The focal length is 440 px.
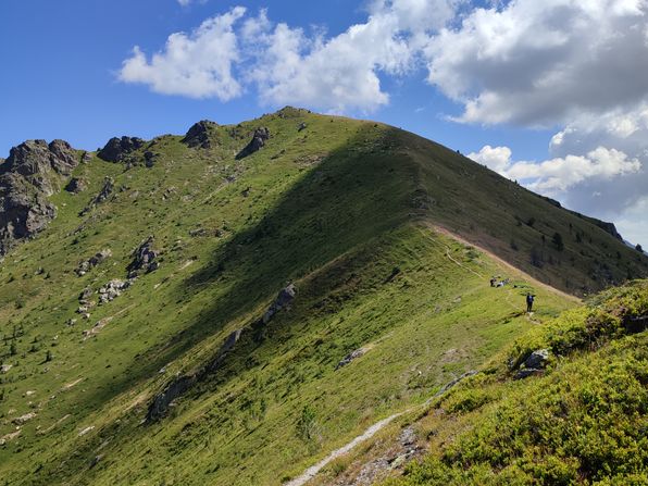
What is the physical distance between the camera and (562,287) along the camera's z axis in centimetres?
7216

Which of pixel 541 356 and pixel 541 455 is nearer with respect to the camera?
pixel 541 455

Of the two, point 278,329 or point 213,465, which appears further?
point 278,329

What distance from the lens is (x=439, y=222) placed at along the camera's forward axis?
70768 mm

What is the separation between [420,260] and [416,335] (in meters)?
21.2

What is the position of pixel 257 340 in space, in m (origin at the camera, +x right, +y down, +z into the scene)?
(-9.50, 13.96, 62.08)

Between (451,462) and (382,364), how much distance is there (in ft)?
73.6

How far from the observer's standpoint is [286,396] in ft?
144

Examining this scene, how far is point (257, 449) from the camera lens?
36133mm

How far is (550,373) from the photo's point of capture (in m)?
16.4

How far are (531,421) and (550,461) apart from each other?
195 cm

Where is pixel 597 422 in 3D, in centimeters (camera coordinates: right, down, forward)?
(752, 494, 1208)

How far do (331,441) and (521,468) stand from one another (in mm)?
17090

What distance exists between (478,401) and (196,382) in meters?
53.3

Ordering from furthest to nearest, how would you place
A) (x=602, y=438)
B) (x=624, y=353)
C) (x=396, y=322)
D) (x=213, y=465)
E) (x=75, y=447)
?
(x=75, y=447), (x=396, y=322), (x=213, y=465), (x=624, y=353), (x=602, y=438)

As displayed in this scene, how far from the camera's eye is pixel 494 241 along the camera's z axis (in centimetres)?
7334

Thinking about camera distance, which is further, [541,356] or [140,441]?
[140,441]

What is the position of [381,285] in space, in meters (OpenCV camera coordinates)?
(7.53, 5.64, 57.77)

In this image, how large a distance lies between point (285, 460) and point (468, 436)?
1843 centimetres

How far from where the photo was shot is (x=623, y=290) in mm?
18608

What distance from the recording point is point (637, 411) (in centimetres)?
1176

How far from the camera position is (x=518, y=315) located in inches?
1311

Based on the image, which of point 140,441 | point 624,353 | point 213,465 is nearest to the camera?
point 624,353
